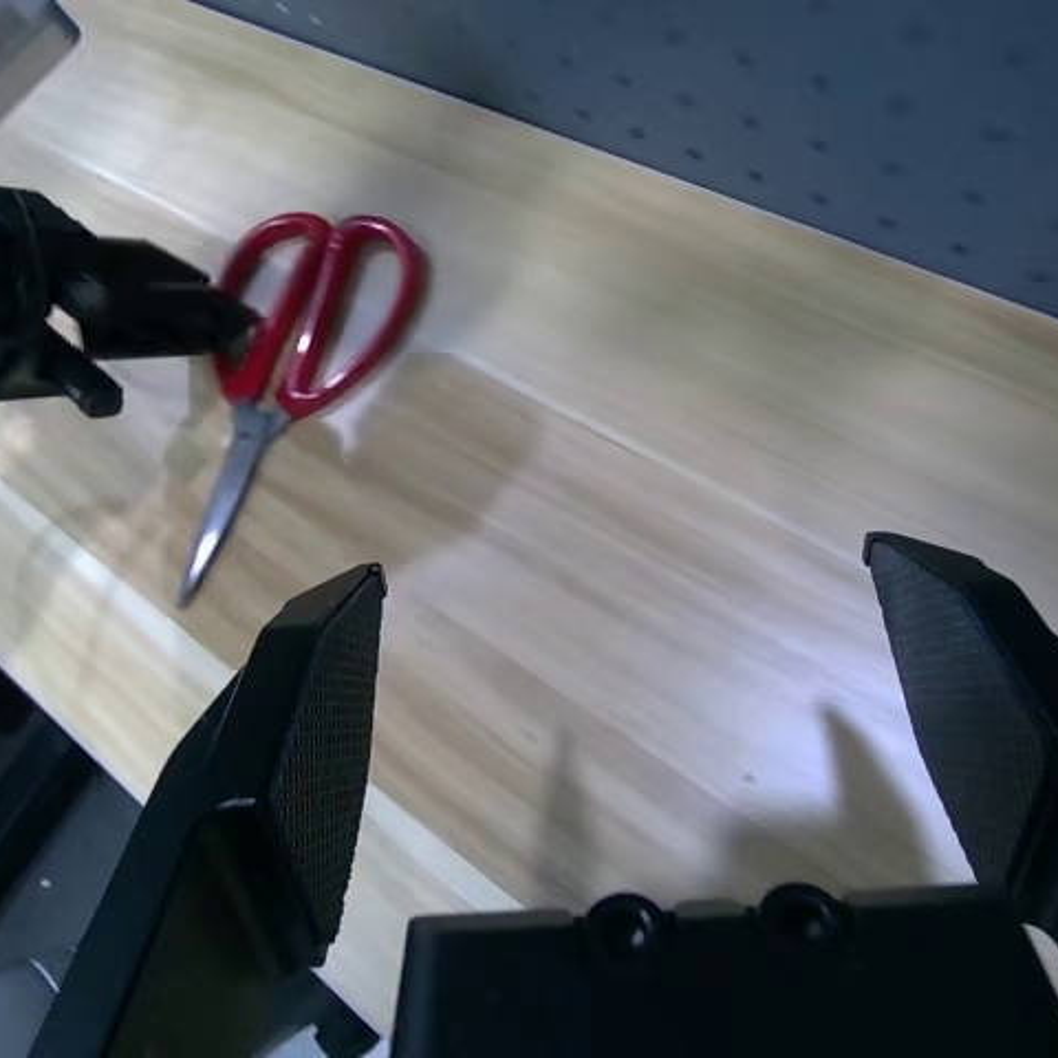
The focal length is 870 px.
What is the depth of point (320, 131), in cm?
37.5
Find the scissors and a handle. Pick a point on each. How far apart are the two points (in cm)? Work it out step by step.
Scissors: pixel (349, 241), depth ≈ 33.8 cm
Handle: pixel (305, 395), depth ≈ 32.2 cm
Offset in the image plane ≈ 6.4 cm
Depth offset = 33.8 − 32.2 = 1.6 cm
Total distance = √(offset in the image plane² + depth offset²) = √(6.4² + 1.6²) = 6.6 cm
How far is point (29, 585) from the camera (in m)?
0.343
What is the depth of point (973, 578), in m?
0.105
